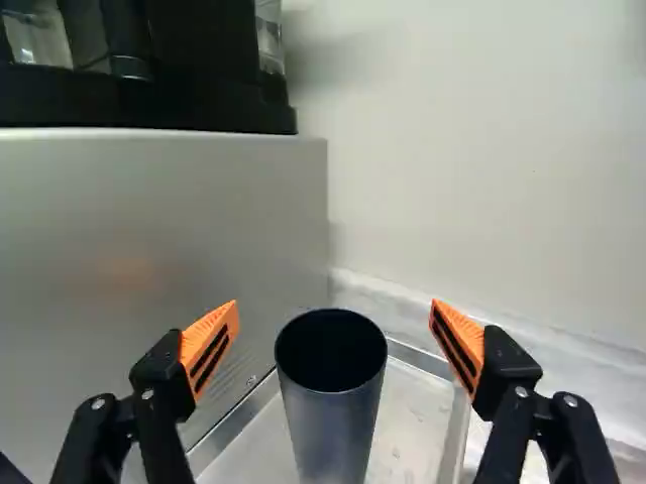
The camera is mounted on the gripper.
Comparing the spot at (121, 377) and the spot at (58, 209), the more distant object is the spot at (121, 377).
Comparing the spot at (131, 132) and the spot at (293, 336), the more distant object is the spot at (293, 336).
Comparing the spot at (483, 20) and the spot at (358, 114), the more distant object is the spot at (358, 114).
In this image, the depth of the spot at (94, 50) is roughly 168 mm.
In the real scene, the spot at (94, 50) and the spot at (293, 336) are separated by 268 mm, point to point.
